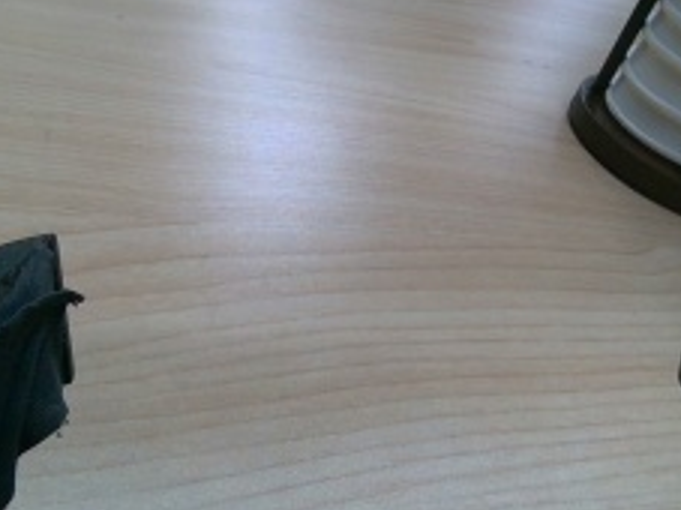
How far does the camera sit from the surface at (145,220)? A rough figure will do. approximately 18 centimetres
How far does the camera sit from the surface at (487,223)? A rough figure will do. approximately 22 centimetres
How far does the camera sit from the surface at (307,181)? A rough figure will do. approximately 21 centimetres
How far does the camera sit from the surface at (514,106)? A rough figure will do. approximately 30 centimetres
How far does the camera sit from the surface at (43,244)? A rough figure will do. approximately 9 centimetres
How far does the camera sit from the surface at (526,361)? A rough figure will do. approximately 18 centimetres
